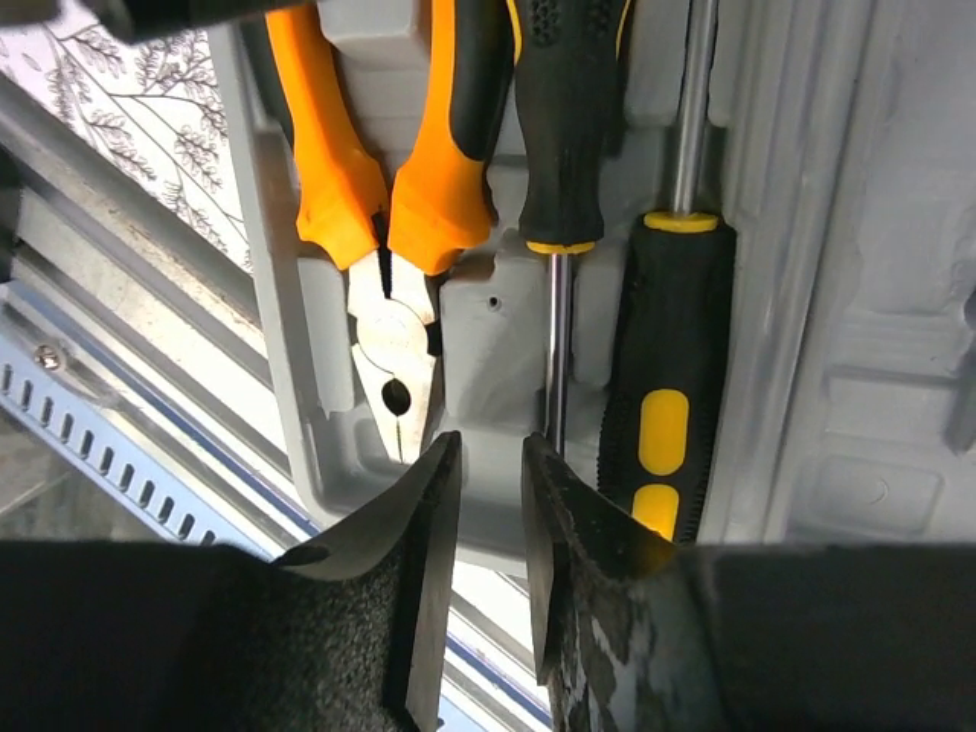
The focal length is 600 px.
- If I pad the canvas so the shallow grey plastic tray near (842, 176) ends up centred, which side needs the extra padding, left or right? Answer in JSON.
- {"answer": "right"}
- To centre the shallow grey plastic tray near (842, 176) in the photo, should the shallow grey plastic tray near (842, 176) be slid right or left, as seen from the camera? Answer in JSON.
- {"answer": "left"}
